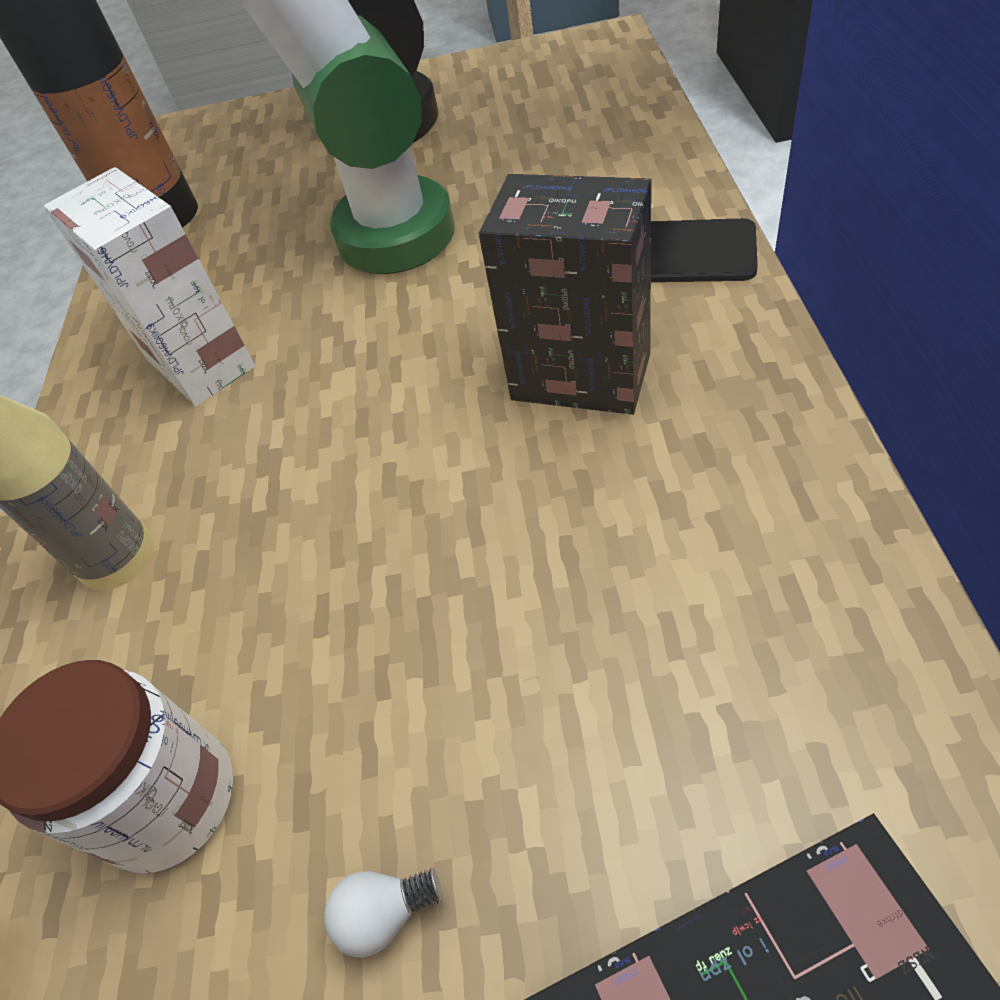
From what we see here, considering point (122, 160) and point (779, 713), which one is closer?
point (779, 713)

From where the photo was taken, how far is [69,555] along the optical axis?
20.63 inches

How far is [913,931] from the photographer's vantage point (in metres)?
0.315

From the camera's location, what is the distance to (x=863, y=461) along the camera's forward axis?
532 millimetres

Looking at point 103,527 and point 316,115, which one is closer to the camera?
point 103,527

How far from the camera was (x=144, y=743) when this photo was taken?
378 mm

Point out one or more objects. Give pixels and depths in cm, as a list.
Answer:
- box (153, 282): 58.0 cm

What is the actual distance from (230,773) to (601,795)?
21.1cm

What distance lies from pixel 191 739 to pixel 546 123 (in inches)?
28.25

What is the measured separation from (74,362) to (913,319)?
0.878 m

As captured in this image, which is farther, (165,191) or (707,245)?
(165,191)

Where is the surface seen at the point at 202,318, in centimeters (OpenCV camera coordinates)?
(-23.3, -14.2, 62.2)

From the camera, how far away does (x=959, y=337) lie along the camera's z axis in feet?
2.683

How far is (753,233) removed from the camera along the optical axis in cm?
67.9

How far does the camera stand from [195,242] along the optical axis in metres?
0.813

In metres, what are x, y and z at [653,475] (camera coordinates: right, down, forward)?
(0.106, -0.017, 0.550)

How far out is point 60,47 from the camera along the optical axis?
67.9 centimetres

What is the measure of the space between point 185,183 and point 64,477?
47.0 cm
